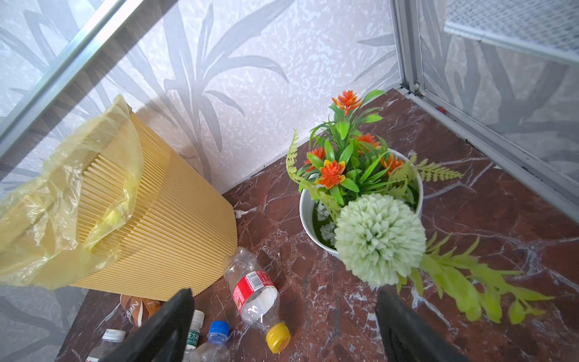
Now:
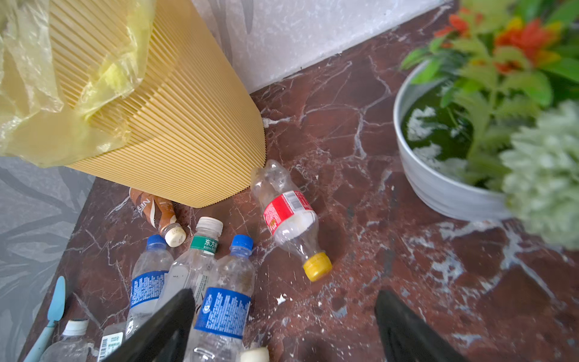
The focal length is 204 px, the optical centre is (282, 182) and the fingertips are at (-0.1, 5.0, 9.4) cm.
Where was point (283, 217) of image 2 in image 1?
[246, 296]
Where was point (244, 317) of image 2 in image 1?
out of view
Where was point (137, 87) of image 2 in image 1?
[128, 220]
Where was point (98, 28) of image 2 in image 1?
[105, 193]
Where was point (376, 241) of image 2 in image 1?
[326, 303]
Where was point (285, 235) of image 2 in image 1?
[251, 313]
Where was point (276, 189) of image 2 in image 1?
[241, 272]
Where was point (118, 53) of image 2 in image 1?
[117, 203]
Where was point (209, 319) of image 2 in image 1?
out of view
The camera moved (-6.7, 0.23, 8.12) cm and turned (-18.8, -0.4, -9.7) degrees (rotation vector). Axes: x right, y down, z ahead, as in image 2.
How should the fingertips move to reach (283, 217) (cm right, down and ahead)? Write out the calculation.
Match in image 1: (246, 296)
Lens distortion: small
With the camera's turn undone = (246, 296) rotated by (18.8, 0.4, 9.7) degrees = (240, 213)
Shift in x = 240 - 283 = -43 px
Pixels from centre = 240 - 282 = -42 px
Depth = (focal length × move right - pixels from centre × move ahead) / shift = (204 × (-6.7) - (-42) × 8.12) / (-43) = (-1366.8 - (-341.04)) / (-43) = -1025.76 / (-43) = 23.9 cm
Right of the camera ≈ 0.1 cm
Down from the camera ≈ 3.8 cm
From the fingertips = (right, down, depth) - fingertips = (0.1, 3.8, 23.9) - (-0.1, 5.0, 9.4) = (0.2, -1.2, 14.5) cm
Is that point where the fingertips would close? no
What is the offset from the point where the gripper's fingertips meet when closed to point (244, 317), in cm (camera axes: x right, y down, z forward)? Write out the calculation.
Match in image 1: out of view, so can't triangulate
Depth ≈ 24.0 cm
Right of the camera ≈ -4.4 cm
Down from the camera ≈ 14.9 cm
From the fingertips = (right, down, depth) - fingertips = (-4.4, 14.9, 24.0) - (-0.1, 5.0, 9.4) = (-4.3, 9.9, 14.6) cm
Is that point where the fingertips would close? no
